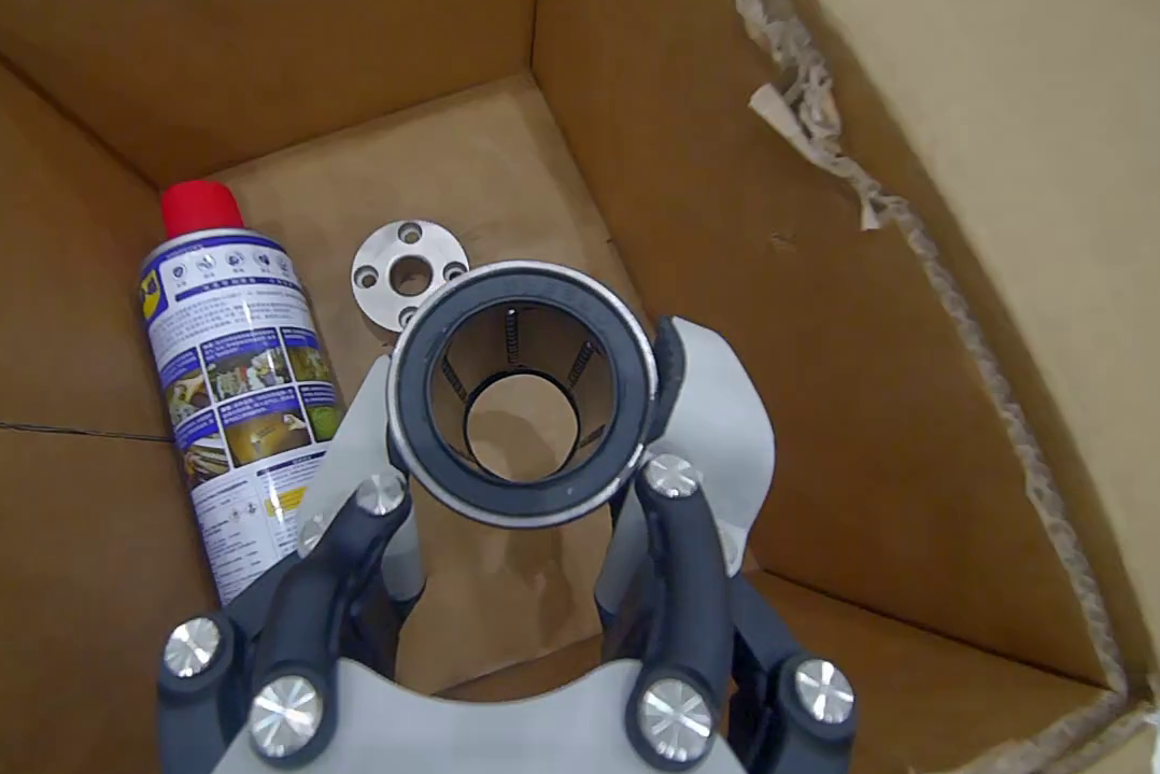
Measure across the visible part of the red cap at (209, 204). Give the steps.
Actual size: about 2.9 cm
Edge pixels: (163, 212), (235, 201)
Apparent size = sqrt((235 - 163)^2 + (212 - 201)^2) = 73 px
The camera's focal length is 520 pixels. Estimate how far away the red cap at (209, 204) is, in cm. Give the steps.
Distance from the camera = focal length * actual size / apparent size = 520 * 2.9 / 73 = 20.7 cm
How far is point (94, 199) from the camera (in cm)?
20.1
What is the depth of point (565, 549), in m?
0.236
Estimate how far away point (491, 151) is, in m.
0.270
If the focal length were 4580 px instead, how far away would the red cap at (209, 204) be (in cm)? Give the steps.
Distance from the camera = focal length * actual size / apparent size = 4580 * 2.9 / 73 = 181.9 cm
